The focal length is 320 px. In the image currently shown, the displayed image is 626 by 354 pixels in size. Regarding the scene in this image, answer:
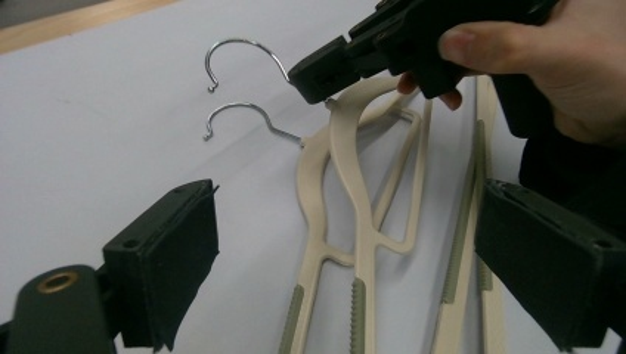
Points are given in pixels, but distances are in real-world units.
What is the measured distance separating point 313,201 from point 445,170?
106 millimetres

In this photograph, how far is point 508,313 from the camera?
17.5 cm

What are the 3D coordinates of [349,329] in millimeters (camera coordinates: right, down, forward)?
(18, 78, 164)

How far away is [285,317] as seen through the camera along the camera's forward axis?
165 millimetres

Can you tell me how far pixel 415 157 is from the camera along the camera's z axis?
0.247 m

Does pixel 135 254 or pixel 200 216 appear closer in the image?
pixel 135 254

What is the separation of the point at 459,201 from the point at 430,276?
2.57 inches

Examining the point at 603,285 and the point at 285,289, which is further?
the point at 285,289

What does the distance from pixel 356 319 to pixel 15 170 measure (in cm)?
23.4

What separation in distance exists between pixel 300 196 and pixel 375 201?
5.1cm

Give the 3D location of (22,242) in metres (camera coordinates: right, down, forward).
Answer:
(-0.162, 0.037, 0.178)

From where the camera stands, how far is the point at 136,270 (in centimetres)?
6.4

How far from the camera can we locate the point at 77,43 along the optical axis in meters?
0.306

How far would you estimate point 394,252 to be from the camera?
19.4 cm

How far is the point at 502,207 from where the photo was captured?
84 mm

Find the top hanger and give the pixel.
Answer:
[353,177]

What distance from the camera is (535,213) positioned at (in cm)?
7.5

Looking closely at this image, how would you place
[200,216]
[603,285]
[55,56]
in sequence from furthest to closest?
1. [55,56]
2. [200,216]
3. [603,285]
